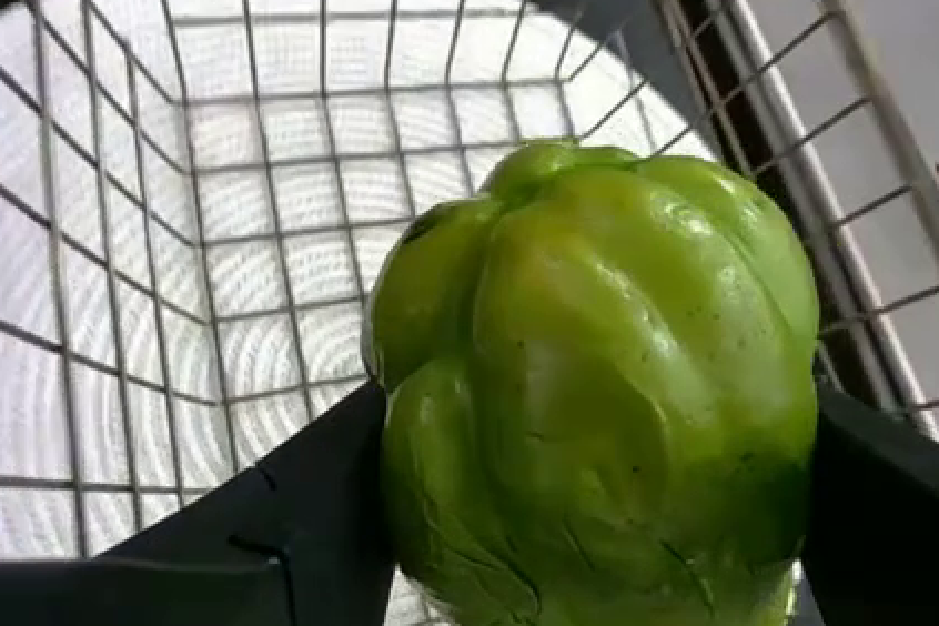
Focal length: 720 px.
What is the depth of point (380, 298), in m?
0.092
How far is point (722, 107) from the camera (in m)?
0.305
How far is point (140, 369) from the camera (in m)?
0.227
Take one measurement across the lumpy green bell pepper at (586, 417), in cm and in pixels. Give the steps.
Real size ≈ 5.0 cm
Edges: (387, 417), (815, 417)
Size in the image = 815 - 387 = 428 px
